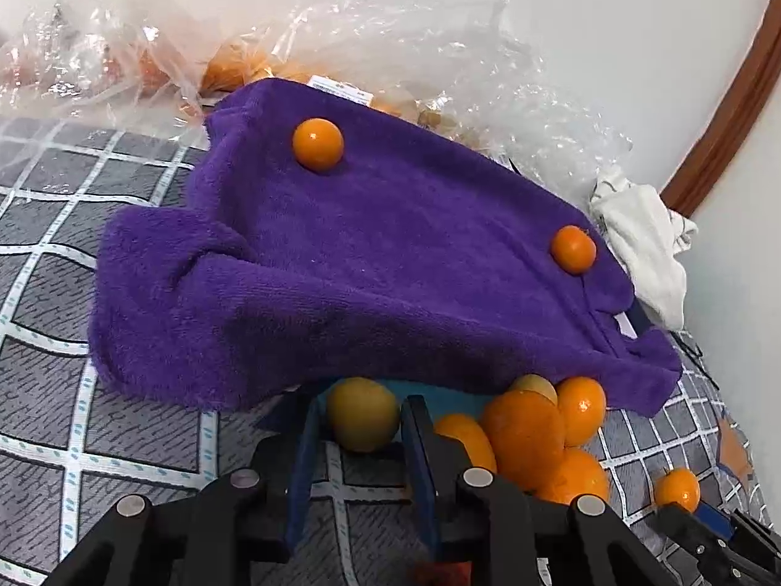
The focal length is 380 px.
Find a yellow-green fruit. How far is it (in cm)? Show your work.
Location: (363, 414)
Endpoints: (354, 378), (373, 451)
Size in the image = √((373 − 354)² + (451 − 378)²) = 75 px
Real size ≈ 2.5 cm
Depth = focal length × real size / size in the image = 380 × 2.5 / 75 = 12.7 cm
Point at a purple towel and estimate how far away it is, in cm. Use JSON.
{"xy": [401, 263], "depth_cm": 20.1}
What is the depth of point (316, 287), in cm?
11.7
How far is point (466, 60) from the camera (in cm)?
33.4
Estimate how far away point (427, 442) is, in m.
0.093
